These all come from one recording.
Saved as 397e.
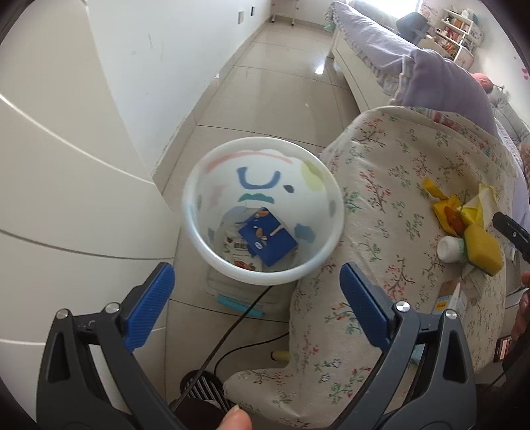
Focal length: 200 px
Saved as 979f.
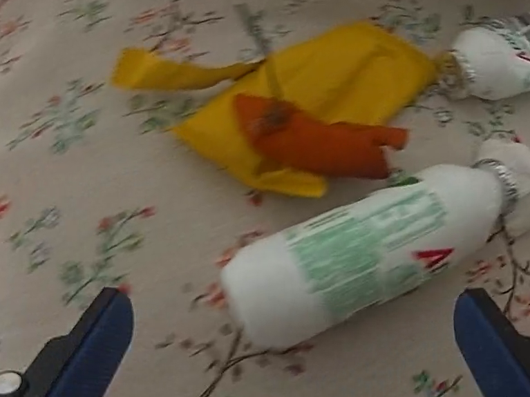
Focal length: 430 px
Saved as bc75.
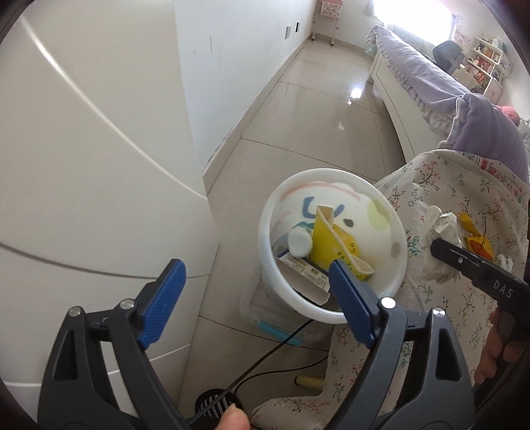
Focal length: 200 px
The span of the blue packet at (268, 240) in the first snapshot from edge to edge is 0.097 m.
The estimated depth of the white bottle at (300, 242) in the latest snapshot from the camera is 0.273 m.
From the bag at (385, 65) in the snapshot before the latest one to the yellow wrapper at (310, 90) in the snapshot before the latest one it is 0.046 m.
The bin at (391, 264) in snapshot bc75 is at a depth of 0.210 m.
